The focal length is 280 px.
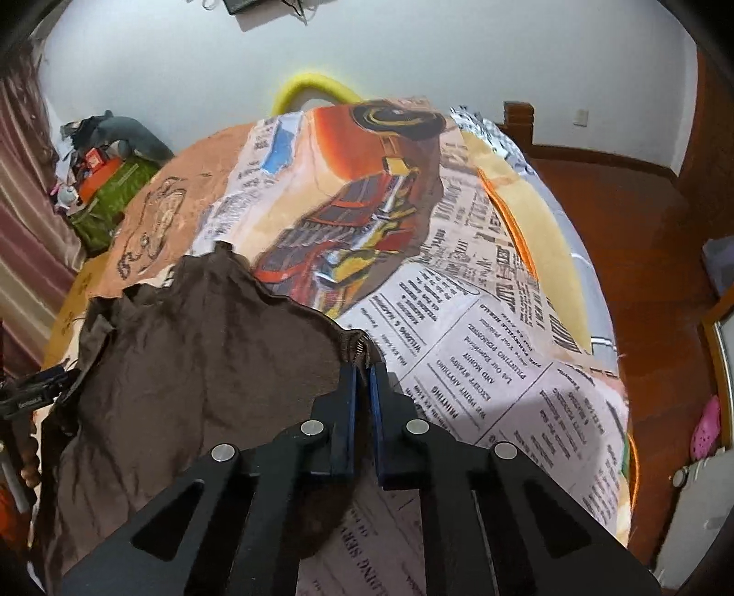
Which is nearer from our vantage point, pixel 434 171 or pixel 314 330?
pixel 314 330

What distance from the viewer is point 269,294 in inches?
6.19

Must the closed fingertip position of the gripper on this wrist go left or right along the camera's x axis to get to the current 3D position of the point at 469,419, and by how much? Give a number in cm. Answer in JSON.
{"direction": "right", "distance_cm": 4.0}

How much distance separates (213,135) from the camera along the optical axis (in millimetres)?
517

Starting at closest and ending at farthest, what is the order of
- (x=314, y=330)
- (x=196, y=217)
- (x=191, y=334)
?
(x=314, y=330) → (x=191, y=334) → (x=196, y=217)

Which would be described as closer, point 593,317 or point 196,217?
point 593,317

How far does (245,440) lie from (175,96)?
1.568 m

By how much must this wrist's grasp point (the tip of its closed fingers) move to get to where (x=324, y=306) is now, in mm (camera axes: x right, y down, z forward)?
(-20, -35, 21)

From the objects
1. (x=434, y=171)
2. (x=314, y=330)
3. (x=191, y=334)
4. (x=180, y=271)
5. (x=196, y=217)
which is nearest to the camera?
(x=314, y=330)

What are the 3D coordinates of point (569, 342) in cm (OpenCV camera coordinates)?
(10.9, 2.0, 11.7)

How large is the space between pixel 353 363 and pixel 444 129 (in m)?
0.352

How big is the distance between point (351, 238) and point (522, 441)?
0.537 feet

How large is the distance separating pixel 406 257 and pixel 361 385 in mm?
78

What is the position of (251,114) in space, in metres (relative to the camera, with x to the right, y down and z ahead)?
(-0.499, -0.875, 1.030)

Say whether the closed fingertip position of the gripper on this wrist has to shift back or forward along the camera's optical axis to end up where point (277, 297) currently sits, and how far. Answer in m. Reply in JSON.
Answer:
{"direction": "forward", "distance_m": 0.024}

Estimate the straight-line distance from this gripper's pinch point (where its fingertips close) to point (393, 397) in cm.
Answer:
3.8

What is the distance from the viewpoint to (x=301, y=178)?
1.119 ft

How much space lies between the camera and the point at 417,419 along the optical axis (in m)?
0.082

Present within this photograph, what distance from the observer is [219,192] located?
37.1 centimetres

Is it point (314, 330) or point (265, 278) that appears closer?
point (314, 330)

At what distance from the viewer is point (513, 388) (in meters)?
0.092

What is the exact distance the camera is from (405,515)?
85 mm

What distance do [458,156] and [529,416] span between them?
0.311 meters

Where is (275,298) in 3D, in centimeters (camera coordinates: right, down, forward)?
(-4.7, -0.3, 15.4)

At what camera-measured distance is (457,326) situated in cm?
11.8

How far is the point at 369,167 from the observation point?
1.025ft

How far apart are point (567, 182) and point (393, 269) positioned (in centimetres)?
136.1
